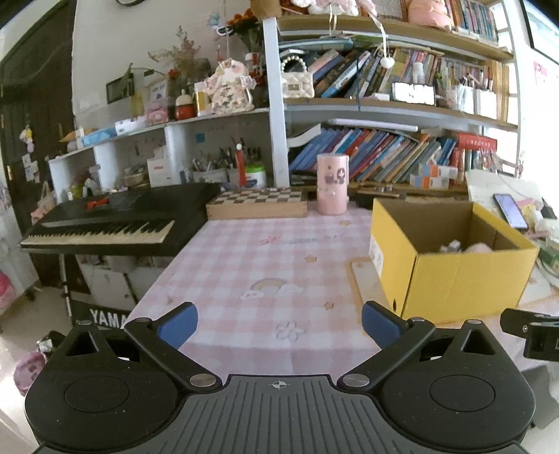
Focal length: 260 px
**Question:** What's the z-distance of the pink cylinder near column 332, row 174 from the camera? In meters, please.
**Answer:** 0.664

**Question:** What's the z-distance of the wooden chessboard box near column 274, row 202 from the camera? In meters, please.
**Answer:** 0.702

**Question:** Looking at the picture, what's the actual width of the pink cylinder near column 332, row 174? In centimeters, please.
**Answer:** 8.3

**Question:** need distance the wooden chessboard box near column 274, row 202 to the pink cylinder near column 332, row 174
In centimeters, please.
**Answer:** 17.3

